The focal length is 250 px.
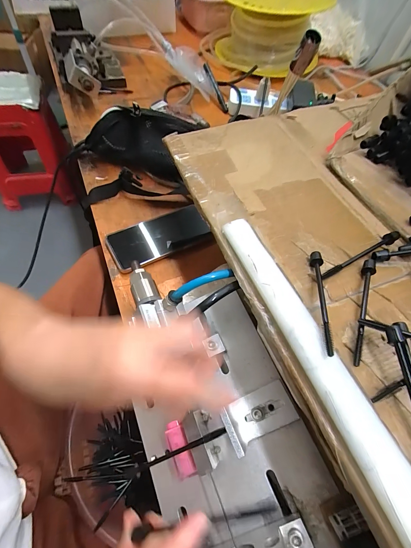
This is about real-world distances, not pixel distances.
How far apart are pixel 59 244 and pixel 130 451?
1651 millimetres

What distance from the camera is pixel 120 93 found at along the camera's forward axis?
2.179ft

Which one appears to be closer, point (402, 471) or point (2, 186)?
point (402, 471)

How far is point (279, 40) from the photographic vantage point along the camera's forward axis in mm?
723

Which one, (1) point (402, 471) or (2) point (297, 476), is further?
(2) point (297, 476)

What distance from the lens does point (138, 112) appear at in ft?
1.461

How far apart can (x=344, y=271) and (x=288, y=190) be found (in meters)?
0.112

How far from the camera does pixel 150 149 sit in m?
0.476

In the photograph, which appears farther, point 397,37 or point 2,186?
point 2,186

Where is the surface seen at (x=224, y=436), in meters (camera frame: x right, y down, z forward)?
(0.019, 0.162, 0.238)

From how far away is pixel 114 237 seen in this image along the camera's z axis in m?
0.408

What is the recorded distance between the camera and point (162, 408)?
0.869ft

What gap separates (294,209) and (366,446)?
21.3cm

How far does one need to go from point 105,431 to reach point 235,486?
12.75 inches

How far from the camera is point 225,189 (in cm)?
29.1

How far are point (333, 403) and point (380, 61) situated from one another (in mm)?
1090

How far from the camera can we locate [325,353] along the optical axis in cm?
17.5

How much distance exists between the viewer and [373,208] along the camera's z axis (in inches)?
11.00

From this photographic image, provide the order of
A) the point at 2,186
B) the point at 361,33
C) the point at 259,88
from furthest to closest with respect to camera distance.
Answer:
1. the point at 2,186
2. the point at 361,33
3. the point at 259,88

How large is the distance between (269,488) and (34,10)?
137.4 cm

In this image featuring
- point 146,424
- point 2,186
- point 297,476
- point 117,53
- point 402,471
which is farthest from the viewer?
point 2,186

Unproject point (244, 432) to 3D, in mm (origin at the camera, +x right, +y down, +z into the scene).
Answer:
(37, 152, 231)

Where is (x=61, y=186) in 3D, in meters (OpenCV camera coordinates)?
(-0.767, -0.455, 1.375)
